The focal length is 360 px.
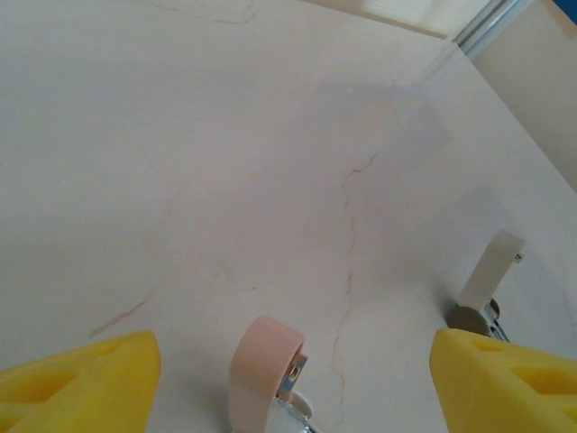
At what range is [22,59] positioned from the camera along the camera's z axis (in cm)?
18.9

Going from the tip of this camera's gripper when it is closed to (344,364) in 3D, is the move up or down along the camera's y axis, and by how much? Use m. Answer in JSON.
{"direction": "down", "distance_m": 0.046}

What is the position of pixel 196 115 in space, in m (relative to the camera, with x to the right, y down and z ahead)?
(-0.060, -0.065, 0.231)

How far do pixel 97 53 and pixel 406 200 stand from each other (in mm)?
248

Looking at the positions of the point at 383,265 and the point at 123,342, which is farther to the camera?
the point at 383,265

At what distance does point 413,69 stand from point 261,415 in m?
0.471

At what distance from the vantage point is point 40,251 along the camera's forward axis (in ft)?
0.483

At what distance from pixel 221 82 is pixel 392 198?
16.2 cm

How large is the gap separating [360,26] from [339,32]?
60 mm

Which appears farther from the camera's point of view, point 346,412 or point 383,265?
point 383,265

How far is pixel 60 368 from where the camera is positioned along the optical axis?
0.234ft

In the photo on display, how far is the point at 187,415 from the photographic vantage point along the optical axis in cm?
14.4

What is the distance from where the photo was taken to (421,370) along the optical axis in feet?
0.706

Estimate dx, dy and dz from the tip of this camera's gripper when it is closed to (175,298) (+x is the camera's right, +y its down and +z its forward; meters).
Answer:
(-0.055, 0.003, 0.071)

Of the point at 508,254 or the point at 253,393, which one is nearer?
the point at 253,393

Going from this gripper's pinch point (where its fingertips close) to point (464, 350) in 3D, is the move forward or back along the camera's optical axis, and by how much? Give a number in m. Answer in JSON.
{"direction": "back", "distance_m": 0.017}

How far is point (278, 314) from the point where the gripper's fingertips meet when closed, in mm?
95

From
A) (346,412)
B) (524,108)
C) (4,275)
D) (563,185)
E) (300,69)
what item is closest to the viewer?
(4,275)

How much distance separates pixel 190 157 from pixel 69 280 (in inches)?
3.74

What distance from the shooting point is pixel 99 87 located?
204mm

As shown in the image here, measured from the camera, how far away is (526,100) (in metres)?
0.620

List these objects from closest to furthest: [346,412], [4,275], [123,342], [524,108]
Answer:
1. [123,342]
2. [4,275]
3. [346,412]
4. [524,108]

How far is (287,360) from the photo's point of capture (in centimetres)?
10.0

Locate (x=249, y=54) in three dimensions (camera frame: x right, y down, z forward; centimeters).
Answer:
(-3.3, -13.5, 29.6)

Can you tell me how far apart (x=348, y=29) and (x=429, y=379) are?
389 mm

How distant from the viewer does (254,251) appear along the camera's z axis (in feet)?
0.657

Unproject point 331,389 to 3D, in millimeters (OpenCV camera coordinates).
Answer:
(22, 88, 180)
